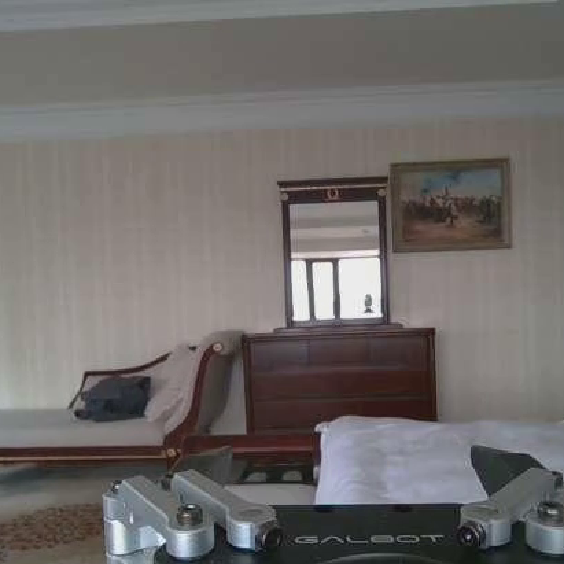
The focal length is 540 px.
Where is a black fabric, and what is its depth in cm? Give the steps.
Location: (118, 398)
Endpoints: (83, 398), (147, 398)
Span in pixels = 147 - 83 = 64 px
True span: about 38.0 cm
Distance from the camera = focal length * true span / span in pixels = 540 * 38.0 / 64 = 320.6 cm
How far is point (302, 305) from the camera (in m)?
3.657
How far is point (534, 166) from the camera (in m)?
3.625
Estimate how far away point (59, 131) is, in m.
3.699
